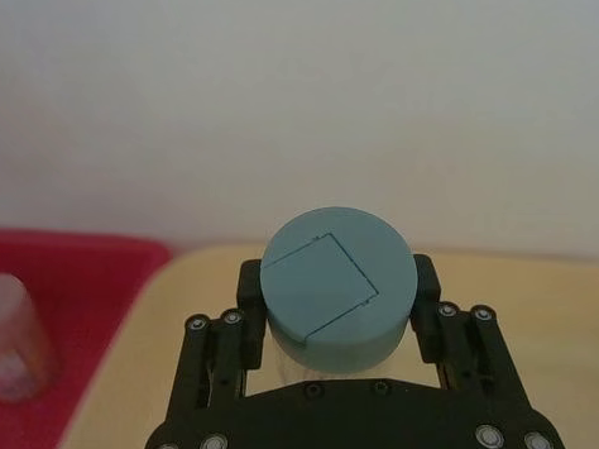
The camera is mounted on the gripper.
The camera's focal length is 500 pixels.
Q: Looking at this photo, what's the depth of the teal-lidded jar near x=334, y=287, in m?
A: 0.157 m
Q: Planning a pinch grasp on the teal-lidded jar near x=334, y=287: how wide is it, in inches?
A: 1.9 in
